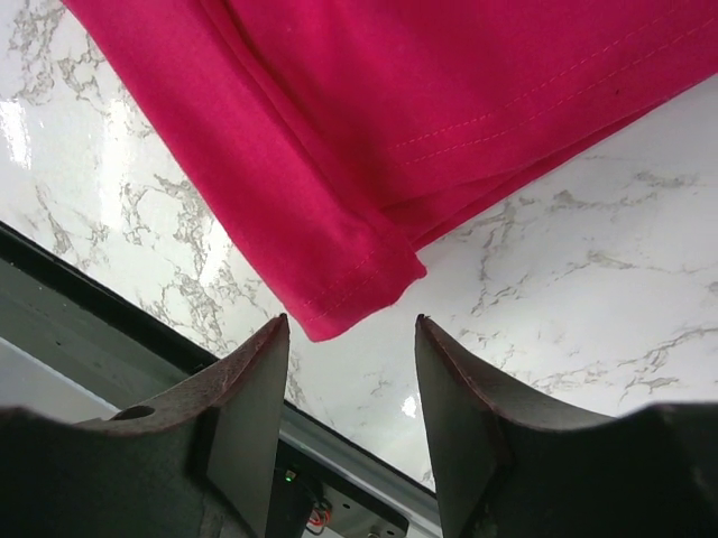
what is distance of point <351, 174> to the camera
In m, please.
Around 0.154m.

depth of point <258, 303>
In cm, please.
It's 24.2cm away.

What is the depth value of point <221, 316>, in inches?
Depth: 10.3in.

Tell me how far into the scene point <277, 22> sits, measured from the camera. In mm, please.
Approximately 136mm.

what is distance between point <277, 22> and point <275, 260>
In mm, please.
About 77mm.

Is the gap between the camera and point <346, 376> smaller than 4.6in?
No

